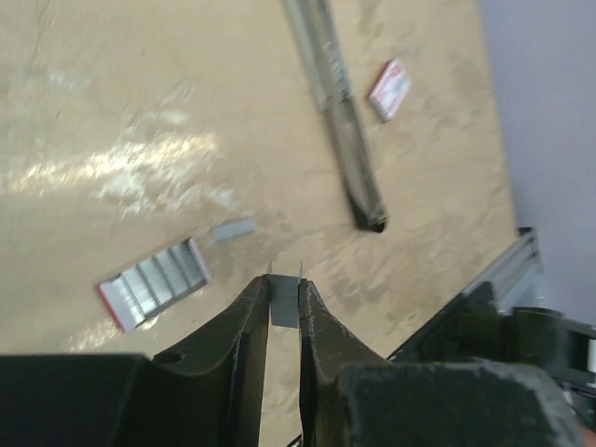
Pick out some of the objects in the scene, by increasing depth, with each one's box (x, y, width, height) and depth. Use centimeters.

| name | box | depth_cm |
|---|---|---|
| metal rail | [286, 0, 102, 233] | 34.7 |
| red and white box | [368, 59, 43, 63] | 42.7 |

